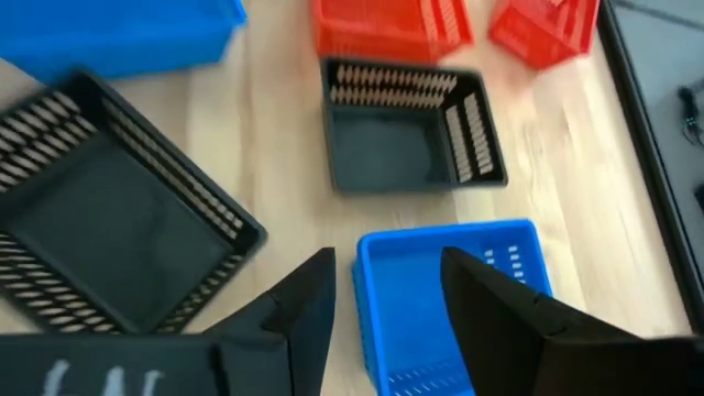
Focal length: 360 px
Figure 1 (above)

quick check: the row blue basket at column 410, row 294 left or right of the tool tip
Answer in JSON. {"result": "right"}
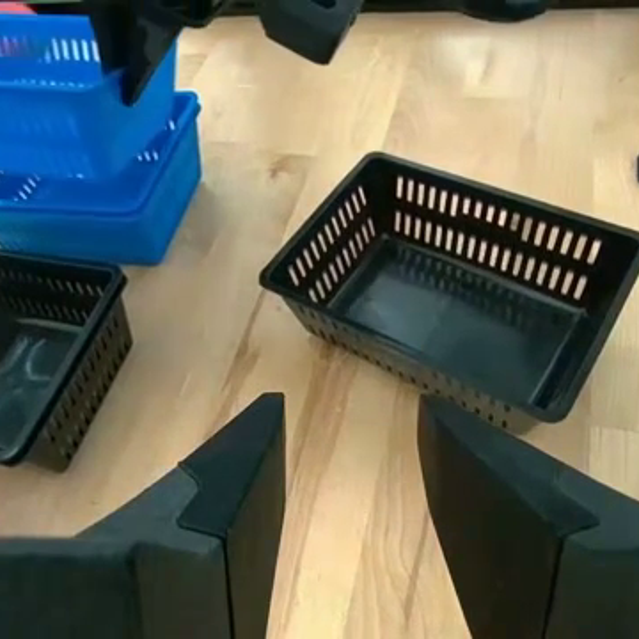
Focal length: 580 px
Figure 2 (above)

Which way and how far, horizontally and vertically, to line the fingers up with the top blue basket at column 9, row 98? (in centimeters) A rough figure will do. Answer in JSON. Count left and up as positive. {"left_cm": 15, "up_cm": 6}
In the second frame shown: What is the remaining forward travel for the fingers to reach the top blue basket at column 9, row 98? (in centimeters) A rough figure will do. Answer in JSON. {"result_cm": 20}
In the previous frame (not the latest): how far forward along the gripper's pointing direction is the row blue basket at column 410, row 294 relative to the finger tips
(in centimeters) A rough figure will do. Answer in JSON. {"result_cm": 15}
